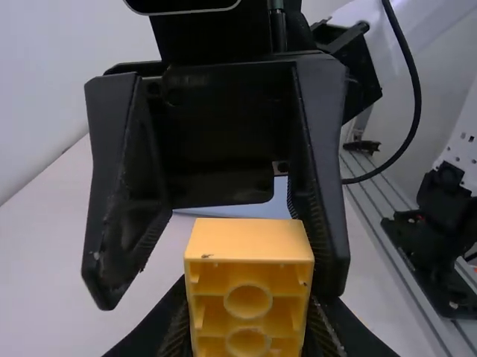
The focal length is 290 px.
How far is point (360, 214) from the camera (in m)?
0.623
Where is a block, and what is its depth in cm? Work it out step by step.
Location: (250, 241)
Endpoints: (185, 287), (311, 287)
Size in pixels = 311 - 185 = 126 px
Real size ~ 3.1 cm
Distance from the camera = focal length * real size / size in pixels = 290 * 3.1 / 126 = 7.1 cm
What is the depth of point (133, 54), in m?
0.819
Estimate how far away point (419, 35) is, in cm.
22.4
